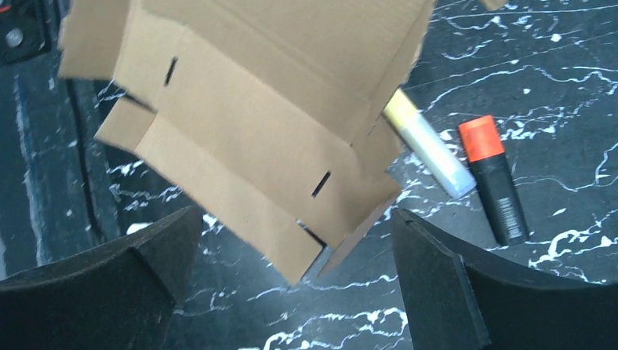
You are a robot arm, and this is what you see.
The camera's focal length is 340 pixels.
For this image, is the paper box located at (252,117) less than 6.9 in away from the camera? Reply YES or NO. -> NO
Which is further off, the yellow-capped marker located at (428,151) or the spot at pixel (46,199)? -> spot at pixel (46,199)
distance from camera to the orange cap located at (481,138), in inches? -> 10.7
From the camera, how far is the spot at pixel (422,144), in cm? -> 28.4
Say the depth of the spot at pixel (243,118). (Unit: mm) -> 306
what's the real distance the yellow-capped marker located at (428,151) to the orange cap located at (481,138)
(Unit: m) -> 0.042
